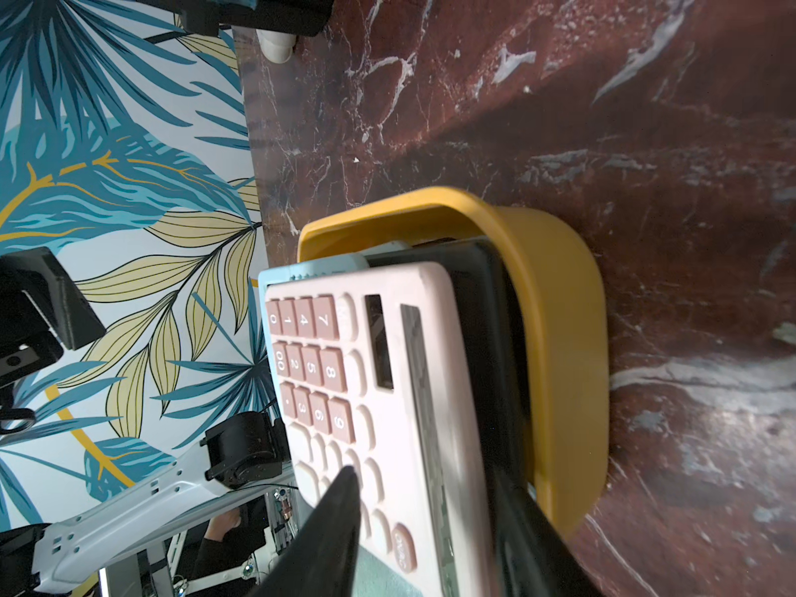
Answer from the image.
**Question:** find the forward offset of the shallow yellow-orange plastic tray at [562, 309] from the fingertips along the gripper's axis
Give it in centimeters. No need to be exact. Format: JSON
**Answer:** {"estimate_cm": 3}

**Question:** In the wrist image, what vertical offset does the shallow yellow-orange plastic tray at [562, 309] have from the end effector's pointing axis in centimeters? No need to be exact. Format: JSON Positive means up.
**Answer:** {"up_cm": 4}

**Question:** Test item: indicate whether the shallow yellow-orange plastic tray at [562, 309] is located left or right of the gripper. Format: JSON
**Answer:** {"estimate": "right"}

